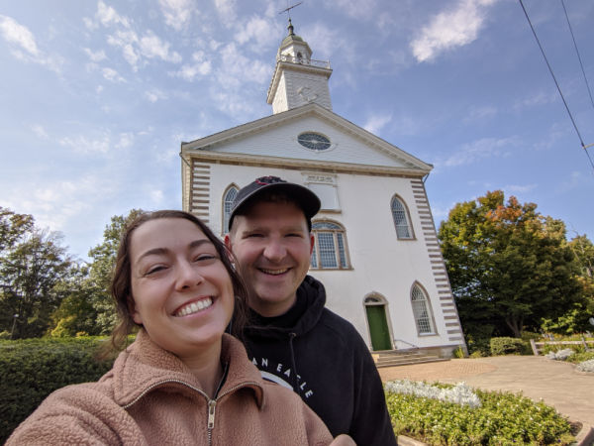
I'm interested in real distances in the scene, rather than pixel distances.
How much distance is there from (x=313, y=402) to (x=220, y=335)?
911mm

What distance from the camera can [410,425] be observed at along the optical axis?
521 centimetres

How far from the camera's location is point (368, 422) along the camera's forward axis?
2070 millimetres

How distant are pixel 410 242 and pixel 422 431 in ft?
41.5

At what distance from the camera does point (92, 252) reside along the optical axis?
31.2m

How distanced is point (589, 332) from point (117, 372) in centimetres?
2891

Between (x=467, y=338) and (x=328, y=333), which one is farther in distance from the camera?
(x=467, y=338)

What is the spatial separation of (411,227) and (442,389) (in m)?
11.6

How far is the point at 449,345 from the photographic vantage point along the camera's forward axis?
603 inches

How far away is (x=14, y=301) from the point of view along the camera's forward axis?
25422 millimetres

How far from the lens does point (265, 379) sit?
1.82 meters

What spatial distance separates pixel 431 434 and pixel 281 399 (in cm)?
474

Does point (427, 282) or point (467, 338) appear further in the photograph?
point (467, 338)

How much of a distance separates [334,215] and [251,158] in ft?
17.0

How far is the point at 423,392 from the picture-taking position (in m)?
6.74

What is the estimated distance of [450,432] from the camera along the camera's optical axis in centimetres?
455

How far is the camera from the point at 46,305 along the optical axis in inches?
1040

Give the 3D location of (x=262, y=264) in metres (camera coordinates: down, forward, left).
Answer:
(0.28, 2.10, 0.23)

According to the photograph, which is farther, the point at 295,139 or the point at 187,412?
the point at 295,139

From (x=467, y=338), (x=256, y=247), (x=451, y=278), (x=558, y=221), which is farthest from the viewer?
(x=558, y=221)

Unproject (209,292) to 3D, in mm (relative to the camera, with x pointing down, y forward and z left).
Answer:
(326, 1442, 409)

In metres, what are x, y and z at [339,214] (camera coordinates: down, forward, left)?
(-0.44, 16.34, -2.22)

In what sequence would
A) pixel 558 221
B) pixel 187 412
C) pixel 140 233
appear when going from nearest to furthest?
pixel 187 412, pixel 140 233, pixel 558 221
